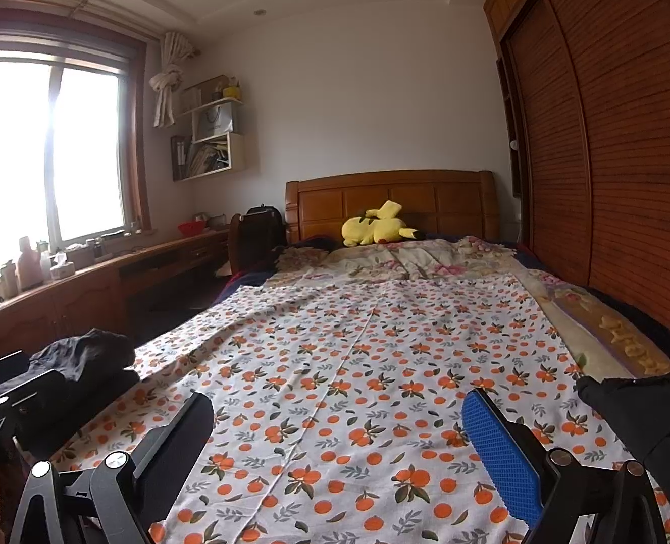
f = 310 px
Q1. What distance is there between the spot at (567, 273) and the knotted curtain near (167, 89) in cm? Number only.
A1. 274

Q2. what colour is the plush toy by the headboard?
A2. mostly yellow

Q3. 350 cm: is the knotted curtain near (167, 89) farther than that from the camera? Reply YES or NO.
A3. NO

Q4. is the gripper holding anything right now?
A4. no, its jaws are open with nothing between them.

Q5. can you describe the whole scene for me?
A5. it's a bedroom with a big bed covered in a fruit-print sheet, with a plush toy up by the wooden headboard. there's a bright window and a cluttered wooden counter on the left, and a wooden sliding-door wardrobe on the right. dark clothes lie on both sides near the camera.

